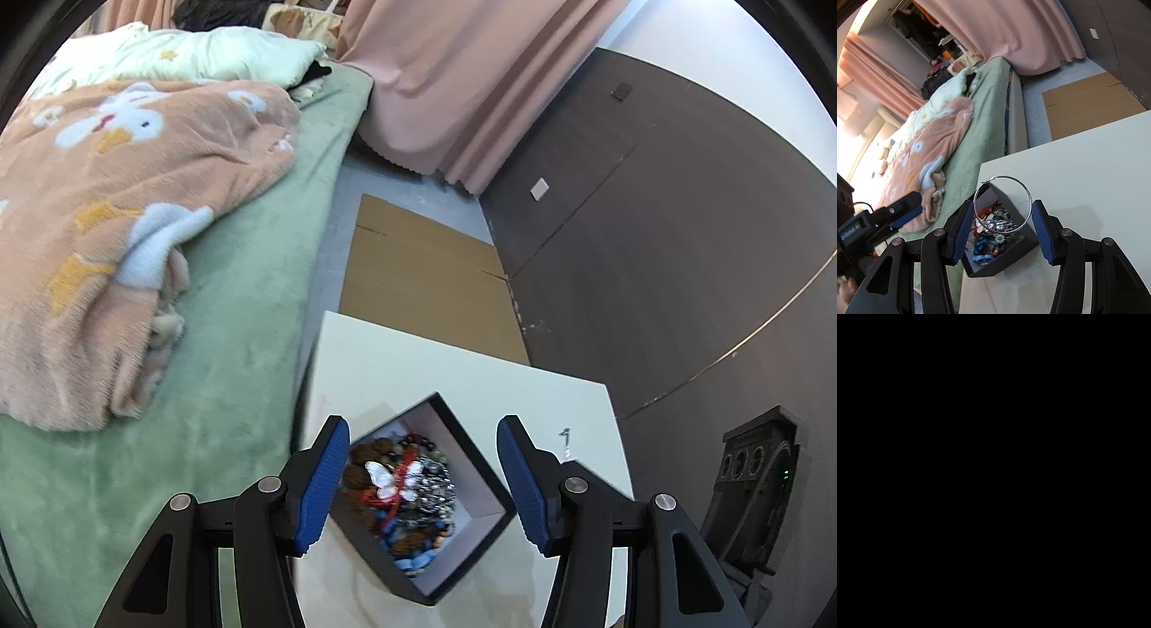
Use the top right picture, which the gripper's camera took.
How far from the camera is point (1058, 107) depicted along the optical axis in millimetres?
980

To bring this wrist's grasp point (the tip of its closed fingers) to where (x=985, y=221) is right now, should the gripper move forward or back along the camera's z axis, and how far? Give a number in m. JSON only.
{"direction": "forward", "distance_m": 0.097}

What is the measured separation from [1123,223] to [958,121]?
618 mm

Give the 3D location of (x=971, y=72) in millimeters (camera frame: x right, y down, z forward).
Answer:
(-169, -605, 938)

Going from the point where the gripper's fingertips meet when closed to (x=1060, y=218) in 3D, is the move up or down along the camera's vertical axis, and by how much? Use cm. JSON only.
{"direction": "down", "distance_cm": 4.4}

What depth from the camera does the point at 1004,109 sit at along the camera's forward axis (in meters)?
0.682

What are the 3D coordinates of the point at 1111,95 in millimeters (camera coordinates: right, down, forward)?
(800, -451, 723)

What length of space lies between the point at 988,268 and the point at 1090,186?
0.614 ft

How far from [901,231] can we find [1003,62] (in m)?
1.318

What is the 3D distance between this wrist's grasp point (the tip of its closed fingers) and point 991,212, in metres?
0.115

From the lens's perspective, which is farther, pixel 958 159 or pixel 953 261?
pixel 958 159

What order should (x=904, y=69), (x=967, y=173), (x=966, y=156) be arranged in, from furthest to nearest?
(x=904, y=69) > (x=966, y=156) > (x=967, y=173)

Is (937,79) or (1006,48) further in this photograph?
(937,79)

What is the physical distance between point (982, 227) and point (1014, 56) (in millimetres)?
1444

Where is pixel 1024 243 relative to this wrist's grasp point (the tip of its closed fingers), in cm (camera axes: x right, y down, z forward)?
(2.7, 5.7, 2.7)

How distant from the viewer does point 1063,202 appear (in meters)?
0.199

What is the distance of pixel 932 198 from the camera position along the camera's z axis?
378 mm

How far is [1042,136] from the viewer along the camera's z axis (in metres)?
0.916

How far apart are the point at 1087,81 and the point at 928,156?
49.19 inches

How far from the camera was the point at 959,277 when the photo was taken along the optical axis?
0.719 ft

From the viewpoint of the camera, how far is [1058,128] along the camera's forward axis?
87.8 centimetres

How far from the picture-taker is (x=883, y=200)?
0.753m

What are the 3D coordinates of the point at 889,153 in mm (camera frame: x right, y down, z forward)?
(-1037, -47, 1215)

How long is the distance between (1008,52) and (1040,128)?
846 mm

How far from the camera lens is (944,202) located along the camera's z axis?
0.378 meters

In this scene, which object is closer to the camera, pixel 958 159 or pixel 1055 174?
pixel 1055 174

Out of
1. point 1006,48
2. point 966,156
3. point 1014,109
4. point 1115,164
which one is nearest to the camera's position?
point 1115,164
